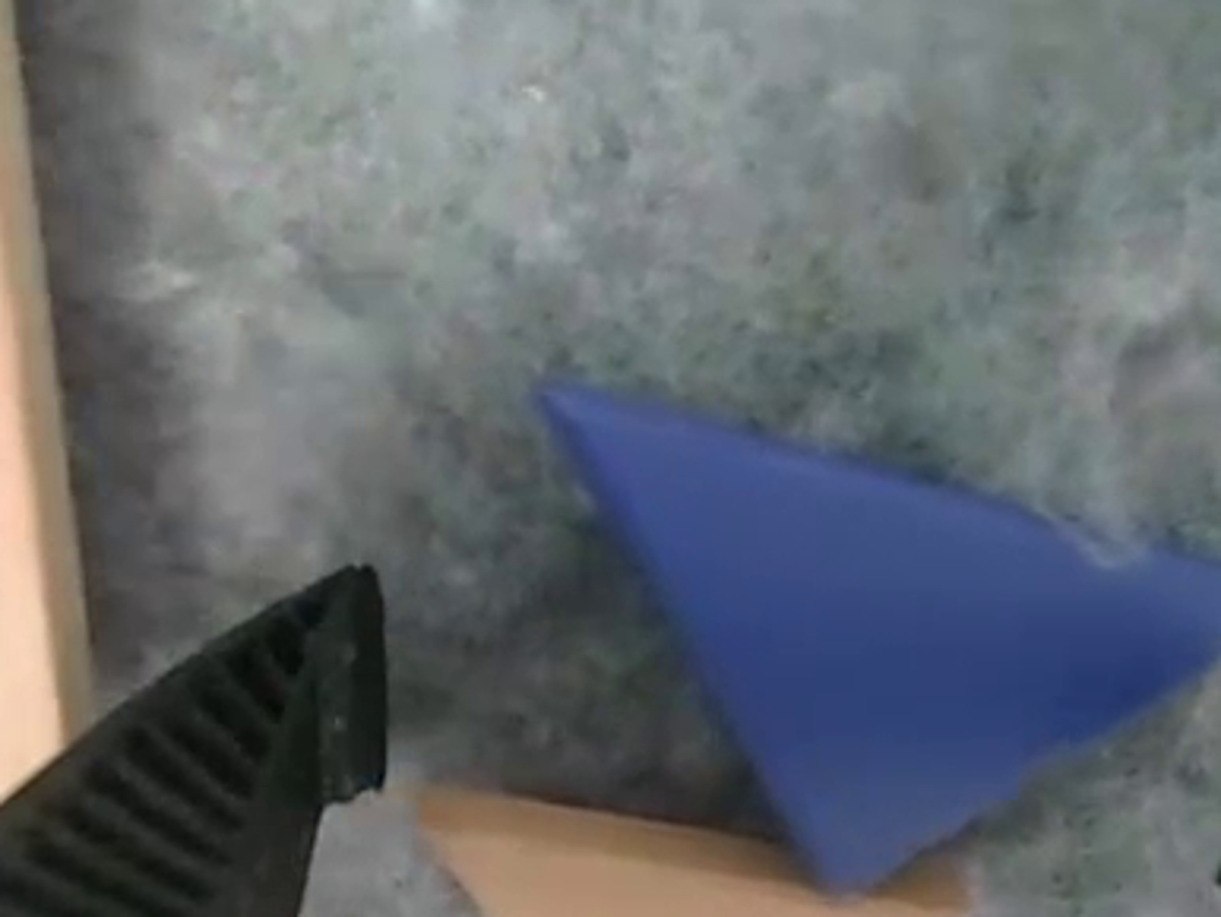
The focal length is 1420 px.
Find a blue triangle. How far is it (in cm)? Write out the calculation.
Location: (899, 640)
Edges: (822, 882), (931, 486)
Span in pixels = √((931 - 822)² + (882 - 486)²) = 411 px
Physical span ≈ 3.4 cm
Distance = focal length × physical span / span in pixels = 1420 × 3.4 / 411 = 11.7 cm
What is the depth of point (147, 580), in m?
0.120
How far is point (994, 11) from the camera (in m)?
0.114
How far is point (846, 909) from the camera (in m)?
0.119
